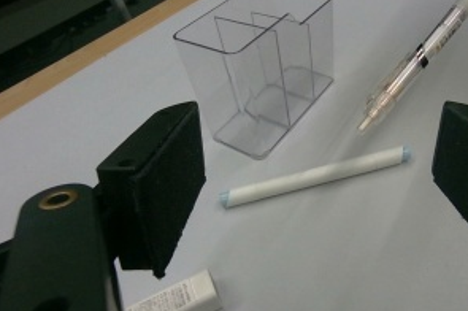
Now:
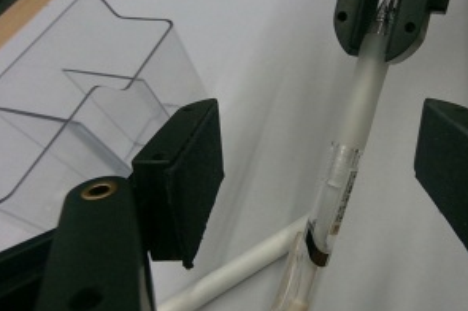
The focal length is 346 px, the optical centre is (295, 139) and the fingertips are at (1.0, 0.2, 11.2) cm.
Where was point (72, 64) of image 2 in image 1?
[259, 10]
